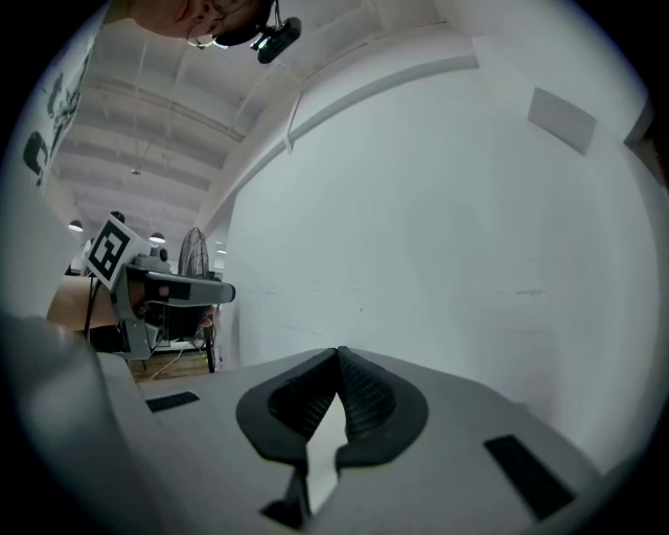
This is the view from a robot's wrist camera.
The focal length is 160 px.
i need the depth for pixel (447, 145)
~38.5 centimetres
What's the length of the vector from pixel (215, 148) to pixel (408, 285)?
~422.0 centimetres
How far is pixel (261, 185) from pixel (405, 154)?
~119.7 centimetres
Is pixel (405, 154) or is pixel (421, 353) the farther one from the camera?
pixel (405, 154)
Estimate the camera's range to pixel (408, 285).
~42.6 centimetres
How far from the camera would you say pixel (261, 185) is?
~121.0 centimetres
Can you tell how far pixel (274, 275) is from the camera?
~84.8 centimetres
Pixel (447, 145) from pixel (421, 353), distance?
~66.0 centimetres
